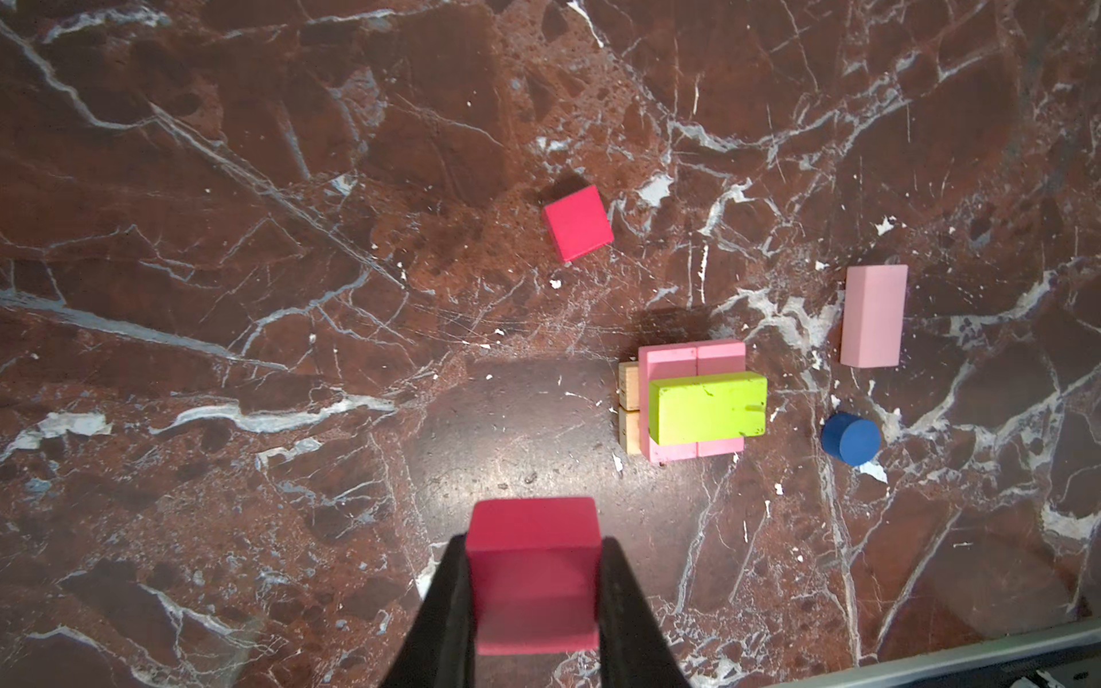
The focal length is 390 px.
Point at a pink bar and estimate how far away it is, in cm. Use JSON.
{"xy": [873, 282], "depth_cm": 23.8}
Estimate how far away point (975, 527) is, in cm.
29.5
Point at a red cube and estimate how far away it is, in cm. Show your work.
Pixel: (575, 216)
Endpoints: (552, 236), (605, 212)
Apparent span = √((605 − 552)² + (236 − 212)²) = 58 px
Physical span ≈ 3.1 cm
Distance from the camera = focal length × physical span / apparent span = 390 × 3.1 / 58 = 20.8 cm
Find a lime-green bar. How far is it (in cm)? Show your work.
Pixel: (705, 407)
Endpoints: (649, 413), (765, 403)
Apparent span = √((765 − 649)² + (413 − 403)²) = 116 px
Physical span ≈ 6.3 cm
Distance from the camera = focal length × physical span / apparent span = 390 × 6.3 / 116 = 21.2 cm
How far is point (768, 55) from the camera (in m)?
0.226
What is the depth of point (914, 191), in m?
0.251
